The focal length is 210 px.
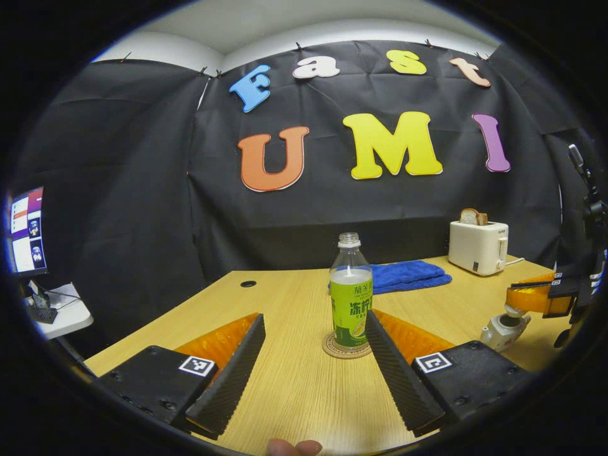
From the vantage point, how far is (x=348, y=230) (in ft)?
2.127

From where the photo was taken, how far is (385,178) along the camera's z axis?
614mm

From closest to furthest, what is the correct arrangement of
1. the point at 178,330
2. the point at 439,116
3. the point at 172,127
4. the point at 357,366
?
the point at 357,366 < the point at 178,330 < the point at 439,116 < the point at 172,127

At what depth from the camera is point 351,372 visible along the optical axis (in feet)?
0.650

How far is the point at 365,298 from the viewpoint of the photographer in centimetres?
23.9

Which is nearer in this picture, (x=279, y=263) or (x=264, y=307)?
(x=264, y=307)

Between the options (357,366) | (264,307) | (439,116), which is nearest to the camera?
(357,366)

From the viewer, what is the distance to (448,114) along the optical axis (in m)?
0.524

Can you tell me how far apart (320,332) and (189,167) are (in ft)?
2.890

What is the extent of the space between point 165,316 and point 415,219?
798 mm

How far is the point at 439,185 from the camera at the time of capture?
1.866ft

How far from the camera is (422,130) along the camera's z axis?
1.855 feet

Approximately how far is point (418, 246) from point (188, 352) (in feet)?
2.321

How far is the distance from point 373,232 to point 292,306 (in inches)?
14.67

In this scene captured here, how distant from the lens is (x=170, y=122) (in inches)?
26.06

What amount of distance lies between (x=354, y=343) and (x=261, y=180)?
64.9 centimetres

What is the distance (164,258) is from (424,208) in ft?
3.150

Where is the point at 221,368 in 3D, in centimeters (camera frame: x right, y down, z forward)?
(-4.2, 7.7, 6.9)

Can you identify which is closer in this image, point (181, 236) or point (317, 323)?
point (317, 323)

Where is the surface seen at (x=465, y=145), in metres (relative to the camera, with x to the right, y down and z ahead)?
(0.600, -0.362, 0.517)

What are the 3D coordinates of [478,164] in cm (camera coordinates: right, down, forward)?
(64.6, -27.6, 50.8)

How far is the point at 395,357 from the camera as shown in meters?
0.073

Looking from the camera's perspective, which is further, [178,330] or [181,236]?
[181,236]
